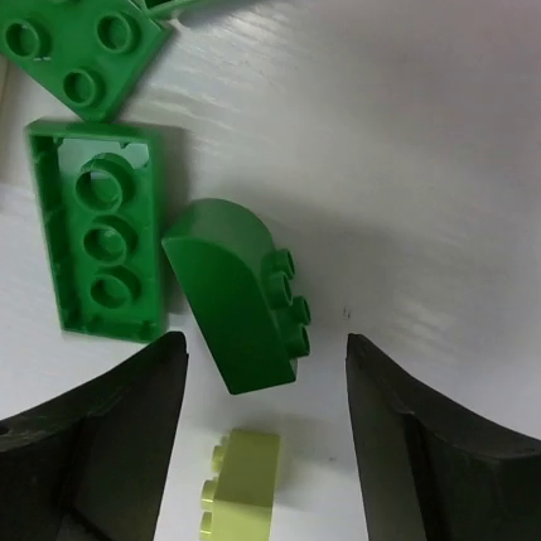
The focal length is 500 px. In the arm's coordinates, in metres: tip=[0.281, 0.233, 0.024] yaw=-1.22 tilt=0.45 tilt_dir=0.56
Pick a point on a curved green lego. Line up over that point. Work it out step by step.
Curved green lego: at (235, 313)
Spot straight below the gripper: (264, 344)
Offset right in the image ≈ -0.004 m
Offset up in the image ≈ 0.021 m
Image right, in the arm's axes = (cos(yaw), sin(yaw)) = (cos(-1.22), sin(-1.22)) = (0.344, -0.939)
Image up, in the arm's axes = (-sin(yaw), cos(yaw)) = (0.939, 0.344)
Move = offset right · image right + offset up · image up = -0.004 · (0.344, -0.939) + 0.021 · (0.939, 0.344) = (0.018, 0.011) m
Target = tip + move = (0.281, 0.233) + (0.018, 0.011) = (0.299, 0.244) m
Distance to move = √(0.018² + 0.011²) = 0.021 m
Lined up to begin with (within 0.02 m)? 0.021 ≥ 0.02, so no
